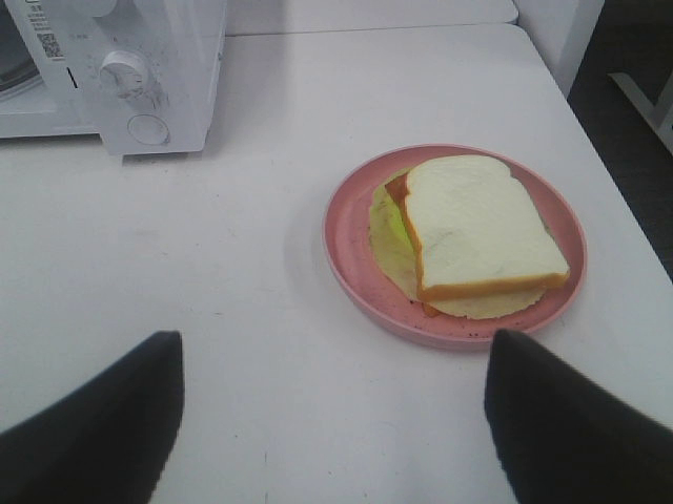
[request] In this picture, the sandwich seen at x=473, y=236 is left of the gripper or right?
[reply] right
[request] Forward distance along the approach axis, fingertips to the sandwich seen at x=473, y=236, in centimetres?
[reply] 27.0
